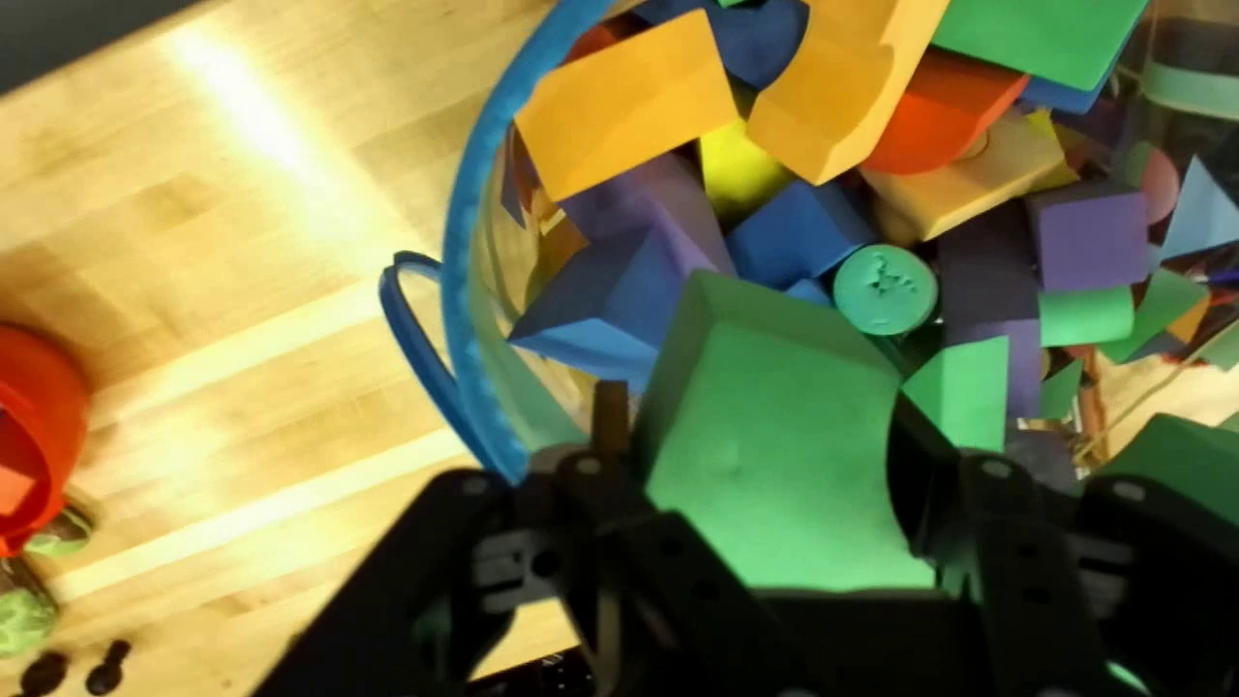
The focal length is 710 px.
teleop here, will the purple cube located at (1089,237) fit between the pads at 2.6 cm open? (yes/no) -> No.
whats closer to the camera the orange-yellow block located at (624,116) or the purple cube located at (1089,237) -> orange-yellow block
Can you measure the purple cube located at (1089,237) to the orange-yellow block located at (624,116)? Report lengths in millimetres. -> 190
